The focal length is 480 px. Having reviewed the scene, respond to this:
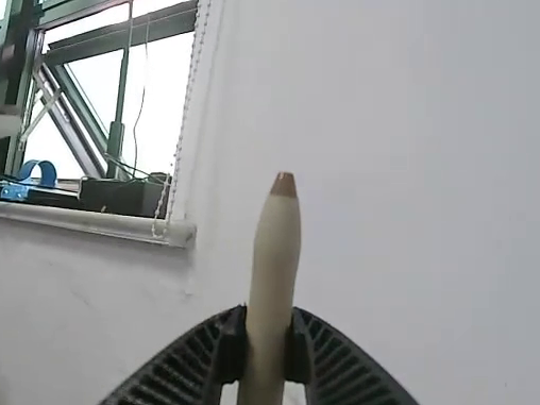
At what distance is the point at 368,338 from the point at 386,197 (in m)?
0.137

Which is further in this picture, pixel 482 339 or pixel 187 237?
pixel 187 237

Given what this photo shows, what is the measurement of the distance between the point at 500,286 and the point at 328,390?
33.5 centimetres

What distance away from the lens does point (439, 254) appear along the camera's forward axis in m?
0.416

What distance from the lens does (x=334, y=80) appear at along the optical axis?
1.719 ft

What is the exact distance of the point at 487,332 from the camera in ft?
1.240

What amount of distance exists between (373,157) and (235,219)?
192mm

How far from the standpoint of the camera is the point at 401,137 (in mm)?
462

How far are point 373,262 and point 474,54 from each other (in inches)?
8.28

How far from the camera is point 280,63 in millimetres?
577

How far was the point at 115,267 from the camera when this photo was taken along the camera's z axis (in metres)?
0.725

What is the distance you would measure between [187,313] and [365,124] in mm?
324

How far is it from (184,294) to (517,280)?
400 millimetres

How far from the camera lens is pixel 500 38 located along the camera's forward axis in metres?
0.418

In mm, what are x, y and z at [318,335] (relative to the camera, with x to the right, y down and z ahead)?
(11, 31, 111)

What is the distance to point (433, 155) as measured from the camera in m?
0.438

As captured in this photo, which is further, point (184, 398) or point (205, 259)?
point (205, 259)

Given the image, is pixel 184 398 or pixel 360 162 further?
pixel 360 162

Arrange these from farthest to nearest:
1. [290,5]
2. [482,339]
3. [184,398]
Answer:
[290,5] > [482,339] > [184,398]

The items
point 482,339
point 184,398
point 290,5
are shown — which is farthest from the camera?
point 290,5

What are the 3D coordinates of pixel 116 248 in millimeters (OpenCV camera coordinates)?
(-229, 69, 731)

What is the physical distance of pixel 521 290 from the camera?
1.200 feet

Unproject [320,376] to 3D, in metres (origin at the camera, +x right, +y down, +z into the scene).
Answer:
(0.010, 0.036, 0.097)
